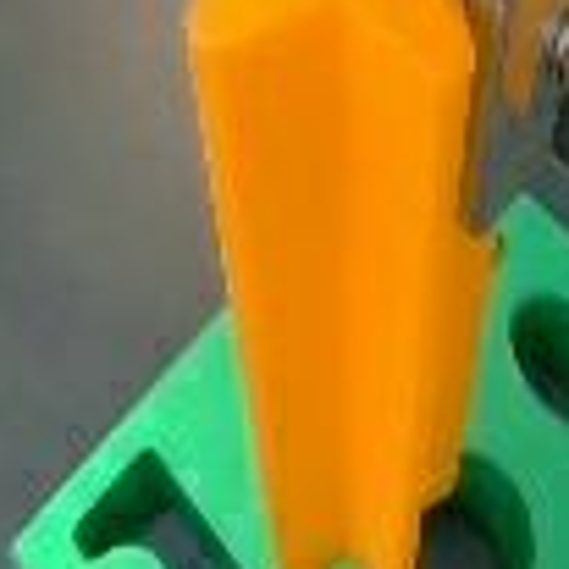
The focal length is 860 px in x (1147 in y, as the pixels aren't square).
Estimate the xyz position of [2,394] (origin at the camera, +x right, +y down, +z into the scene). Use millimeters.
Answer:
(-127, 37, 406)

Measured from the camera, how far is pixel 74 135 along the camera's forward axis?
1.508 feet

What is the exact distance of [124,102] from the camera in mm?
467

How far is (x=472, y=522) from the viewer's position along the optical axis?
0.363m

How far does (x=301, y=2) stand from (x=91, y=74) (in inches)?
14.82

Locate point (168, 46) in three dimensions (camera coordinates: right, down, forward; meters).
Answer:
(-0.063, -0.099, 0.480)

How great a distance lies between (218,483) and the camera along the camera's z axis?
333 mm

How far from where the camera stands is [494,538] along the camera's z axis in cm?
35.7

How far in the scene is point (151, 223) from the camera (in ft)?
1.436

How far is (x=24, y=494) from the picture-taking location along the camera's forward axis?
0.387m

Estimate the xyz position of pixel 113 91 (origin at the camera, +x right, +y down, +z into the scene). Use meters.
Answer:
(-0.091, -0.078, 0.470)

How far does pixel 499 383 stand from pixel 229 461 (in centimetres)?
10.9

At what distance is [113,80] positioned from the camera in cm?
47.2

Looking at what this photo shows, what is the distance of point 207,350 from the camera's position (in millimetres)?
353

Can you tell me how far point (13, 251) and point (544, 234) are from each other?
254mm
